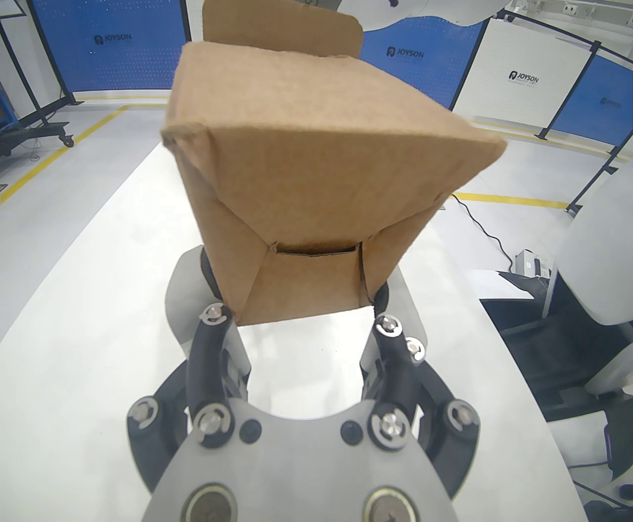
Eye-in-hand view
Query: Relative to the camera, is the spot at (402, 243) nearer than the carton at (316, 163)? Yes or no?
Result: No
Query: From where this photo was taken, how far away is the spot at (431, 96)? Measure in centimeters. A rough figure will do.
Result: It's 265 centimeters away.
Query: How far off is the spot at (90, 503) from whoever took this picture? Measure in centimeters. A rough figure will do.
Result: Somewhere near 16 centimeters.
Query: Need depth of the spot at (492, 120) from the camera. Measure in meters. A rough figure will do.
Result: Maybe 2.84 meters.
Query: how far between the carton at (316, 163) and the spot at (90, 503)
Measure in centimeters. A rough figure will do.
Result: About 29 centimeters apart.
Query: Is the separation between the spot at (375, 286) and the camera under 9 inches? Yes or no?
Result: Yes
